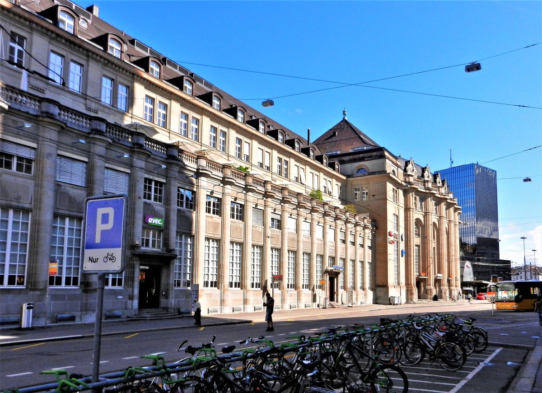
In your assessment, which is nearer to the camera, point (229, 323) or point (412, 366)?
point (412, 366)

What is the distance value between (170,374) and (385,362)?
720 cm

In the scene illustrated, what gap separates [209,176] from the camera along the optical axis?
37.2 meters

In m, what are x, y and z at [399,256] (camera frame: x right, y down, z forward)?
(19.13, 8.94, 73.19)

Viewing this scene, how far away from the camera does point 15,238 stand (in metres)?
24.1

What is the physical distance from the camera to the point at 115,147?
97.3ft

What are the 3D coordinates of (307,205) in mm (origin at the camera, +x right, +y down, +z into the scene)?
(3813, 924, 51375)

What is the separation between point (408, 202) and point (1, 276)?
65.9m

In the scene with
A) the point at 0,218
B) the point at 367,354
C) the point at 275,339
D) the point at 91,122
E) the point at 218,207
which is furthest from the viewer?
the point at 218,207

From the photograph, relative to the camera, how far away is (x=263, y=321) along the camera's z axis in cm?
3238

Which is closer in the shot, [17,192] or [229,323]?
[17,192]

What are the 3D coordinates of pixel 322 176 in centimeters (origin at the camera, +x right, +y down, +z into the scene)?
(691, -268, 6544)

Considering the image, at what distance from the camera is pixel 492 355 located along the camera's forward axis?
15555mm

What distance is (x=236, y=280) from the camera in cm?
4050

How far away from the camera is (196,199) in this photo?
36.1 meters

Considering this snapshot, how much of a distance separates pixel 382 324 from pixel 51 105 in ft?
66.5

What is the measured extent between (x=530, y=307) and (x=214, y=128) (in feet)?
124

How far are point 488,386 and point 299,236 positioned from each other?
129ft

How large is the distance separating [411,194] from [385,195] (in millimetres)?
10654

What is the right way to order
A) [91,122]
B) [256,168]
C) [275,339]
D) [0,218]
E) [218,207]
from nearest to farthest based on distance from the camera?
[275,339], [0,218], [91,122], [218,207], [256,168]

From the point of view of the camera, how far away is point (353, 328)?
12.7m

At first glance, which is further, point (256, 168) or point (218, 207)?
point (256, 168)

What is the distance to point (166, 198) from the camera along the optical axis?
110 ft
